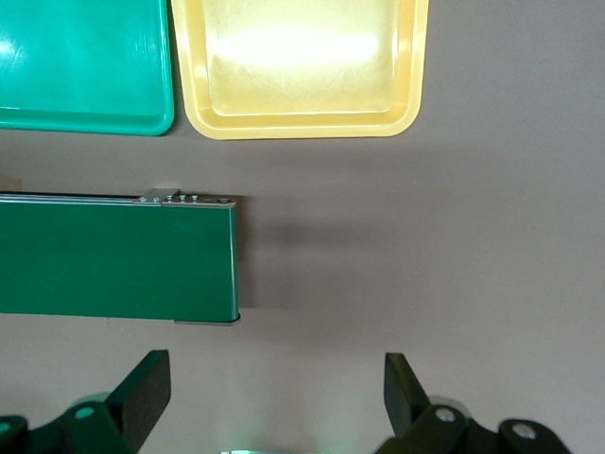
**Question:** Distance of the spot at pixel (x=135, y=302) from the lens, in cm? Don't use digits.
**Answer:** forty-five centimetres

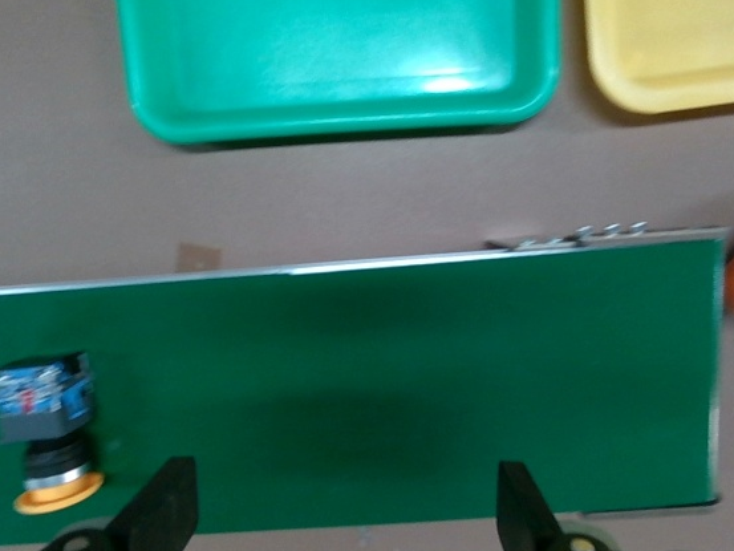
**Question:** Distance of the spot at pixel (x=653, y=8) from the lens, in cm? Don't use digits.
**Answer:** thirty-one centimetres

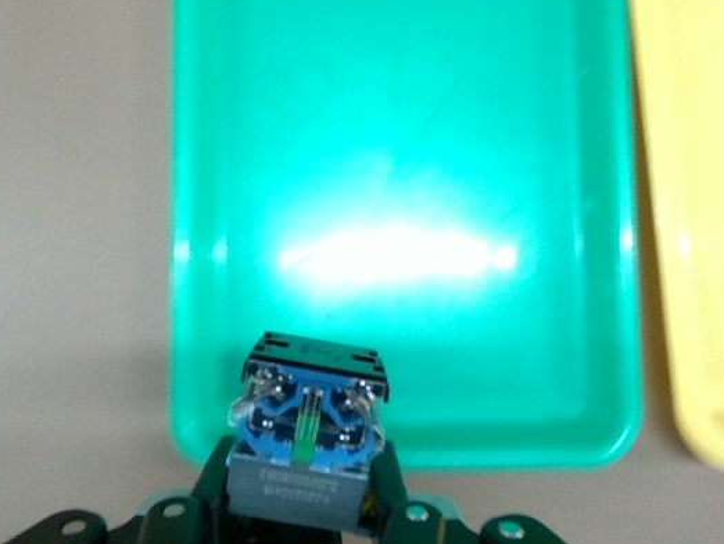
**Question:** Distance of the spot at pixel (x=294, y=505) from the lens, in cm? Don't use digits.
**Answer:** thirteen centimetres

